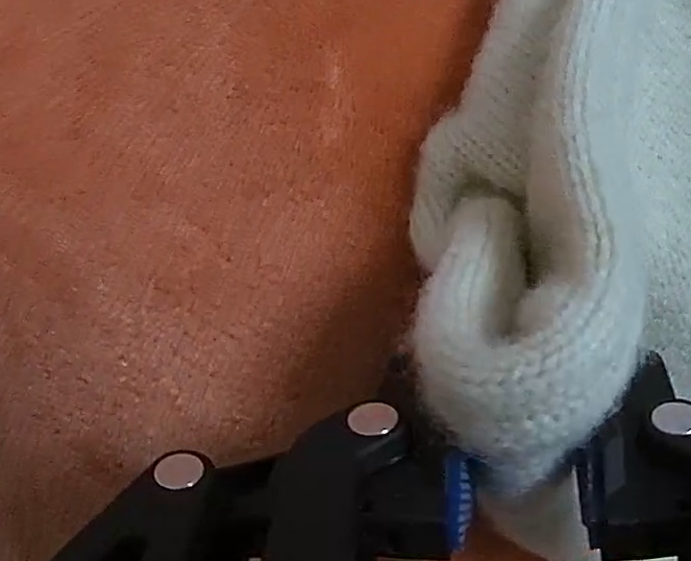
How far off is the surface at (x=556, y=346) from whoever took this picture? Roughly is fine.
3 in.

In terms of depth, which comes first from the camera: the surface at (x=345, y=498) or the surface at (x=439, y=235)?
I'd say the surface at (x=345, y=498).

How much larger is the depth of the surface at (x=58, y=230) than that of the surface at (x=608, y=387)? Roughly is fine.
Looks like 1 in.

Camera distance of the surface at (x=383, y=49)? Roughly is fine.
Roughly 5 in.

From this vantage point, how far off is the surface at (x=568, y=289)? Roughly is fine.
About 4 in from the camera.

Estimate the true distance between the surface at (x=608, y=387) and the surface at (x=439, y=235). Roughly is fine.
Close to 2 in.

